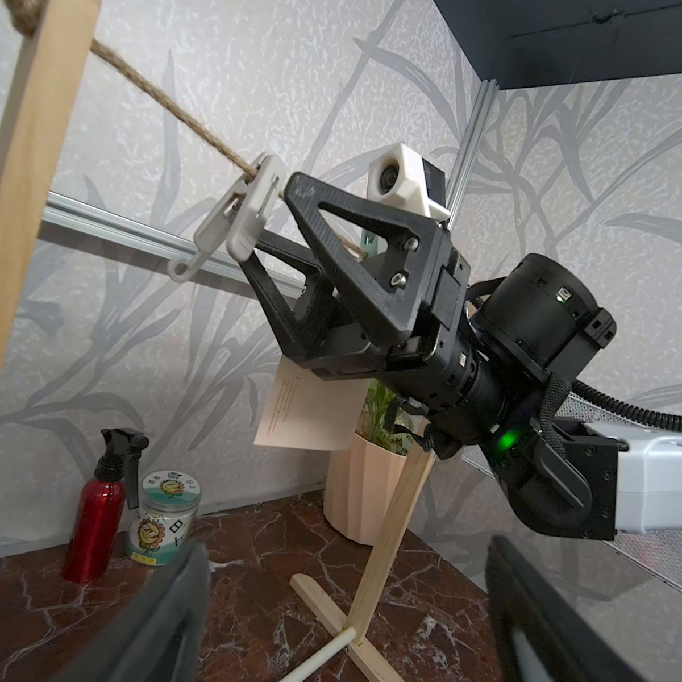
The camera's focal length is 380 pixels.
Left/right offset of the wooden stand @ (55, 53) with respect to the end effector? About 8.9 cm to the left, I think.
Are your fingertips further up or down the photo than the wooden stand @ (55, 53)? In the photo, the fingertips appear further down.
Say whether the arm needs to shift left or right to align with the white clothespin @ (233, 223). Easy: left.
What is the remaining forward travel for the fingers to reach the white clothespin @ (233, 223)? Around 12.7 cm forward.
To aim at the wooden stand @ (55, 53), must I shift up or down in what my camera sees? Looks like up.
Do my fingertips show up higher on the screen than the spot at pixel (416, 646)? Yes.
